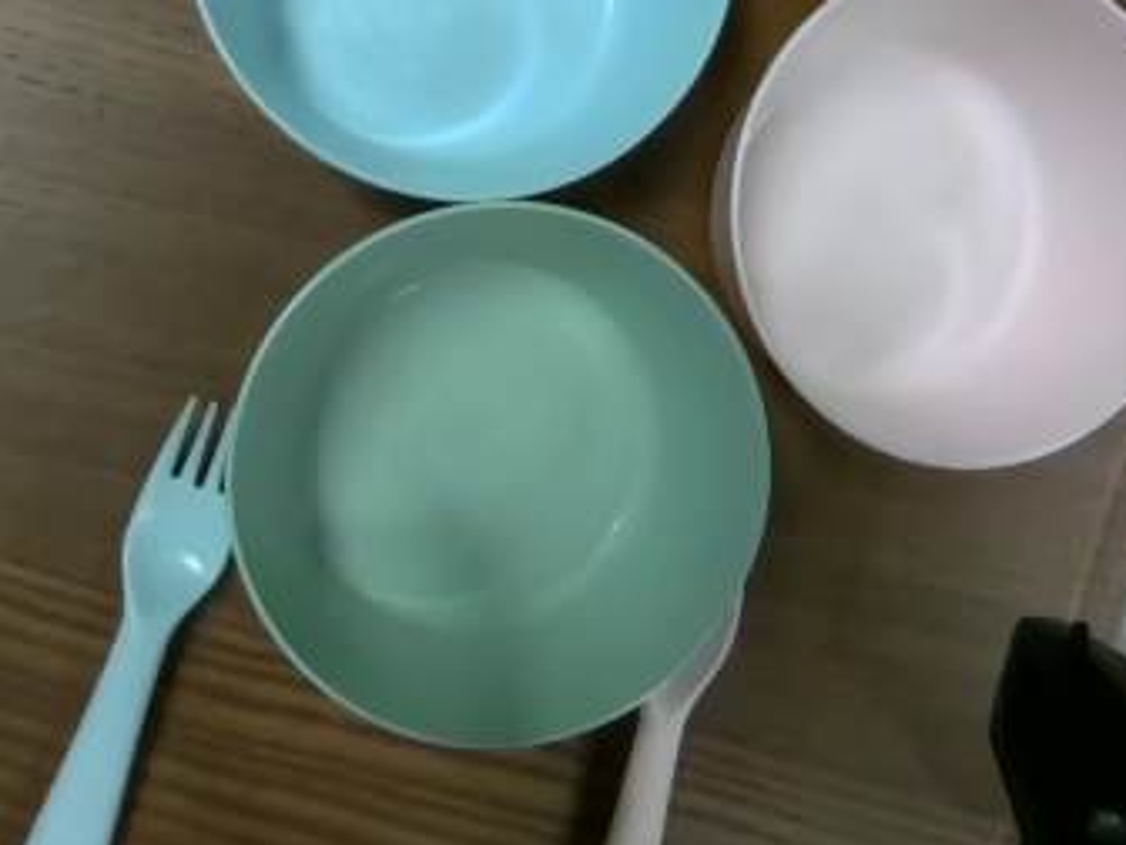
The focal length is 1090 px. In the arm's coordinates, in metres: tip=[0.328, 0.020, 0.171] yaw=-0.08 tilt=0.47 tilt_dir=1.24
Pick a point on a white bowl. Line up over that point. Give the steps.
White bowl: pixel (960, 212)
Going straight down, the gripper lands at: (385, 414)
Error right in the image ≈ 0.155 m
Error up in the image ≈ 0.055 m
Image right, in the arm's axes = (cos(yaw), sin(yaw)) = (cos(-0.08), sin(-0.08)) = (0.997, -0.080)
Image up, in the arm's axes = (-sin(yaw), cos(yaw)) = (0.080, 0.997)
Move = error right × image right + error up × image up = 0.155 × (0.997, -0.080) + 0.055 × (0.080, 0.997) = (0.159, 0.042) m
Target = tip + move = (0.328, 0.020) + (0.159, 0.042) = (0.487, 0.062) m
Length of the move = √(0.159² + 0.042²) = 0.164 m
Lined up before moving (within 0.02 m)? 0.164 ≥ 0.02, so no
